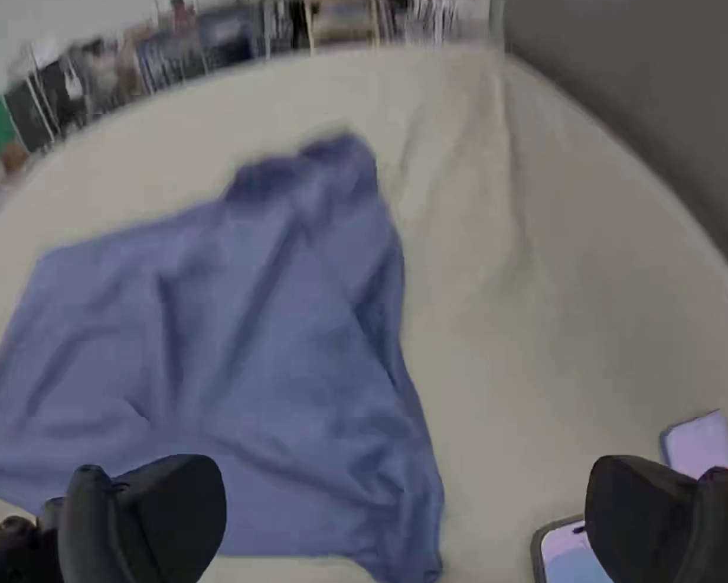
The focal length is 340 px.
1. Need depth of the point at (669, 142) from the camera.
32.6 centimetres.
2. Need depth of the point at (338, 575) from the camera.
16.6 centimetres.
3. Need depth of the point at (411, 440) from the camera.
20.7 centimetres.
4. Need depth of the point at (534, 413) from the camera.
21.0 centimetres.
